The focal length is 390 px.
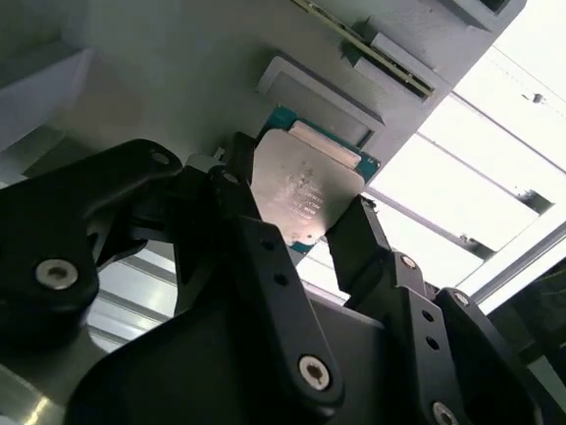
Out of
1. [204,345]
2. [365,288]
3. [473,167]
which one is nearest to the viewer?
[204,345]

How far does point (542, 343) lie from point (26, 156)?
1470mm

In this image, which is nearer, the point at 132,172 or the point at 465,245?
the point at 132,172

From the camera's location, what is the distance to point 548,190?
0.685 feet

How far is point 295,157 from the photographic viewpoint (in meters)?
0.14

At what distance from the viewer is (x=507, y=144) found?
0.19 m

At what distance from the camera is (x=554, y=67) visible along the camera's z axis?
6.81 inches

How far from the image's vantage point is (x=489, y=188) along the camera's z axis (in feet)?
0.68

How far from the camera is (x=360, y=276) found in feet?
0.43

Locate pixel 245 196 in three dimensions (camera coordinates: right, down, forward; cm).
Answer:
(-1.0, -0.4, 10.5)

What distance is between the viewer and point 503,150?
19.6cm

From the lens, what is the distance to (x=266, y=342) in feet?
0.21

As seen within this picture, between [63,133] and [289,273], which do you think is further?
[63,133]

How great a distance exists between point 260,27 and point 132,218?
0.10 metres

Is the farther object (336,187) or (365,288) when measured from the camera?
(336,187)

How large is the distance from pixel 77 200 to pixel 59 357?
3.1cm

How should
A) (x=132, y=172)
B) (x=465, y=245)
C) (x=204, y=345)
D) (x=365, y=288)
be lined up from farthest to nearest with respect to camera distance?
(x=465, y=245) > (x=365, y=288) > (x=132, y=172) > (x=204, y=345)

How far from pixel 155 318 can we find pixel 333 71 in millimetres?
203

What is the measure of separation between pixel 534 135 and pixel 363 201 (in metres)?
0.11

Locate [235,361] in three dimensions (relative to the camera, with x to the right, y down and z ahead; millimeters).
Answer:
(-8, 26, 67)

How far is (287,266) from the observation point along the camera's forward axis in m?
0.08

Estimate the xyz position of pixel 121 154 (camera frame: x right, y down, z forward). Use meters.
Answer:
(-0.041, -0.015, 0.096)

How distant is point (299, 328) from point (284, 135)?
0.261ft
